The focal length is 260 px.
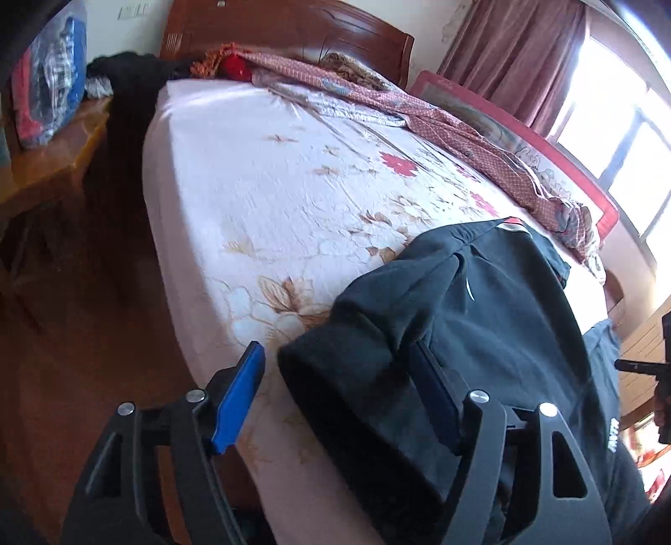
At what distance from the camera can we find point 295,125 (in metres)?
0.437

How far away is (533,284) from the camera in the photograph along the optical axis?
10.52 inches

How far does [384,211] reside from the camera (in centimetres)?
30.0

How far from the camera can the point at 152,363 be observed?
0.474 metres

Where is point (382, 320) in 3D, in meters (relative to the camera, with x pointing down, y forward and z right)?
(0.021, 0.138, 0.025)

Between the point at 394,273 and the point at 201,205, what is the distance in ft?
0.571

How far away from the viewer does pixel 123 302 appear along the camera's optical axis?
0.526 m

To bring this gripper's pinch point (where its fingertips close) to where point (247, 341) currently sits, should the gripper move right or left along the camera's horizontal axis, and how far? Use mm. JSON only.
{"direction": "left", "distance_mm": 50}

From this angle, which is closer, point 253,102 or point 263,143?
point 263,143

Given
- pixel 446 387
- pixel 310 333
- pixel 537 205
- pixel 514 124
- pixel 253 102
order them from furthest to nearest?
pixel 514 124 > pixel 537 205 > pixel 253 102 > pixel 310 333 > pixel 446 387

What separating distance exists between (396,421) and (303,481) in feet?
0.181

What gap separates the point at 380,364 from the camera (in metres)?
0.126

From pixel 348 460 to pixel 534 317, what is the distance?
250 mm

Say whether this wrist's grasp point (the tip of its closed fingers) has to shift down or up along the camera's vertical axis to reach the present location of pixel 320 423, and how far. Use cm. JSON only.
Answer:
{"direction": "down", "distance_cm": 3.6}

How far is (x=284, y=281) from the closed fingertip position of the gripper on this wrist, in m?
0.068

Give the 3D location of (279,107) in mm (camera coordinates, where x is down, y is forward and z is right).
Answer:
(-420, 511, -138)

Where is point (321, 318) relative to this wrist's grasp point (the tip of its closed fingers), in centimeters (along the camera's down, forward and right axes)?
(-1.1, 3.6, -0.9)

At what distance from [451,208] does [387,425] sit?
0.393 m

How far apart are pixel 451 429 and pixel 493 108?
188.2 centimetres

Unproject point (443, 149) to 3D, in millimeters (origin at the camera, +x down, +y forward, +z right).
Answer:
(-498, 818, 404)

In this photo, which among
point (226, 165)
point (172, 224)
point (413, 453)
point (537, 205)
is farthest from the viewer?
point (537, 205)

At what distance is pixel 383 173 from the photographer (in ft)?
1.284

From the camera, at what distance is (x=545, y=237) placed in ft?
1.864

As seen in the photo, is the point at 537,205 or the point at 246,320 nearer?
the point at 246,320

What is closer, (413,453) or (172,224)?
(413,453)

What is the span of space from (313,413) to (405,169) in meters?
0.463

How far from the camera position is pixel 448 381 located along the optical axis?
0.274 ft
